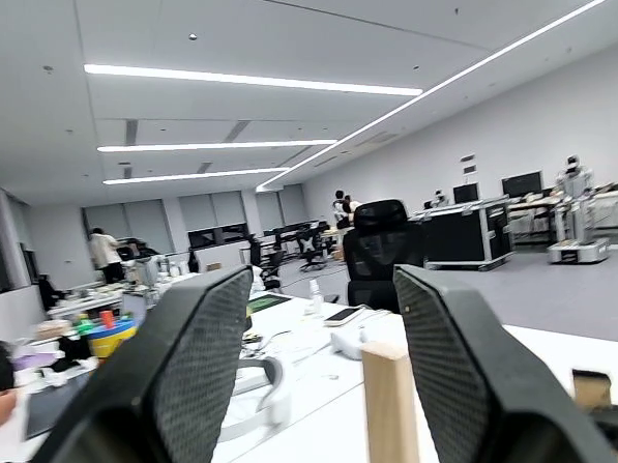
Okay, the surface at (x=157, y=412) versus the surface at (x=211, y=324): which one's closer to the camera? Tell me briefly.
Should be the surface at (x=157, y=412).
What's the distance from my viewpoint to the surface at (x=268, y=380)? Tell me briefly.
0.597 meters, roughly.
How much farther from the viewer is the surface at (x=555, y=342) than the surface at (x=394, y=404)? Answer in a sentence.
I'd say 0.402 meters.
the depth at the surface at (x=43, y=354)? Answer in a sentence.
The surface at (x=43, y=354) sits about 1.121 meters away.
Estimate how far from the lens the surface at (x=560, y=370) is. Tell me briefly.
About 0.500 meters.
